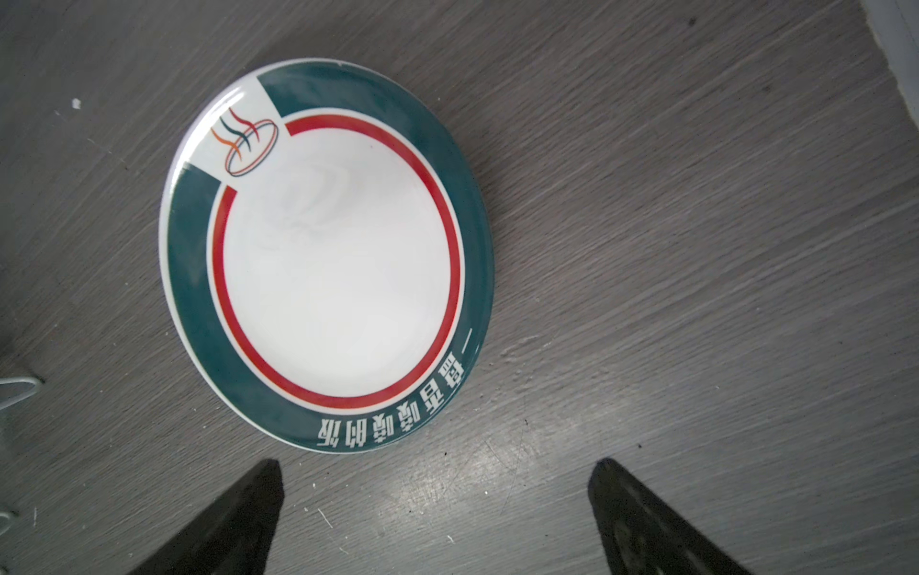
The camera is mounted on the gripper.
Looking at this frame, should the TCP go left to align with the plate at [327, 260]? (yes/no)
yes

Tool tip moves 27 cm along its heading. Still short of the plate afterwards? (yes/no)
no

In image space from the wrist cam, does the gripper go up or down toward the plate?
up

